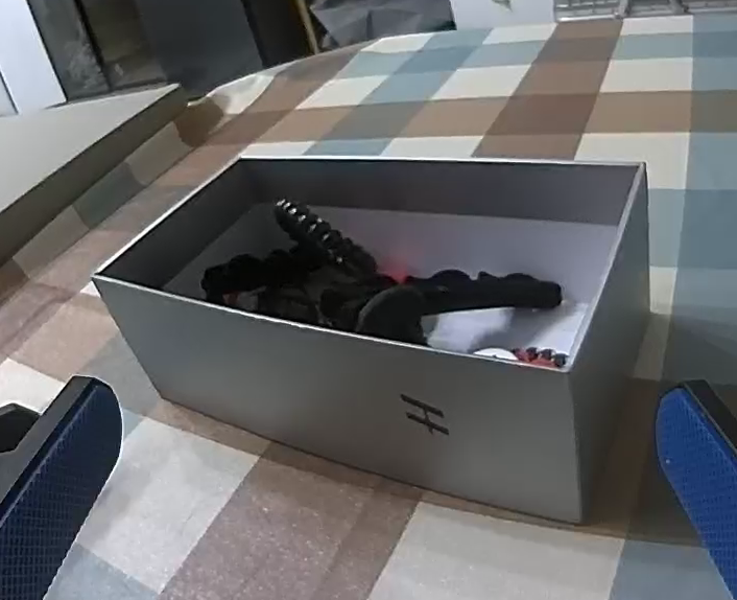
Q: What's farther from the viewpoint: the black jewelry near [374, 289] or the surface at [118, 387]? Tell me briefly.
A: The surface at [118, 387], I'd say.
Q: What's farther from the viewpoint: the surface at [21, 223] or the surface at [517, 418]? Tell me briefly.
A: The surface at [21, 223], I'd say.
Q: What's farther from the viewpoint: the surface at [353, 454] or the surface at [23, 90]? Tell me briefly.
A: The surface at [23, 90], I'd say.
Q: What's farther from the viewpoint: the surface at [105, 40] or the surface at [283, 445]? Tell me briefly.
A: The surface at [105, 40], I'd say.
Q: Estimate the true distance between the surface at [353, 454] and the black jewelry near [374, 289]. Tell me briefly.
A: Approximately 0.057 metres.
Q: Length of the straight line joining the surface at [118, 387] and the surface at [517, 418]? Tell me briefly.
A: My estimate is 0.198 metres.
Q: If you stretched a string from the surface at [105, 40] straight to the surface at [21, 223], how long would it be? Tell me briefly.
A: Approximately 2.437 metres.
